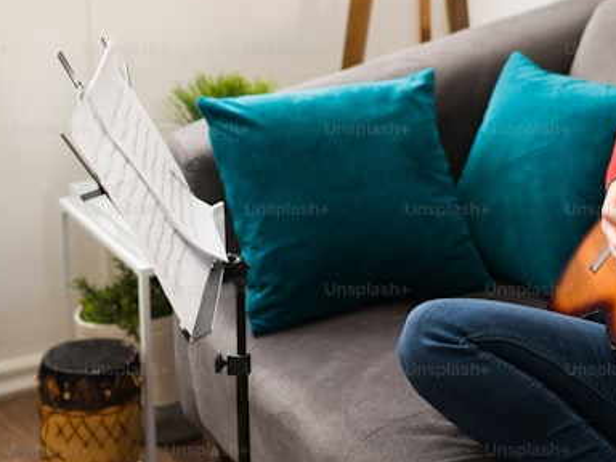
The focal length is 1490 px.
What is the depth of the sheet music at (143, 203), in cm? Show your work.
Endpoints: (59, 52), (215, 309)
True size ~ 36.8 cm
Size in the image = sqrt((215 - 59)**2 + (309 - 52)**2) = 301 px
Distance = focal length * true size / size in the image = 1490 * 36.8 / 301 = 182.2 cm
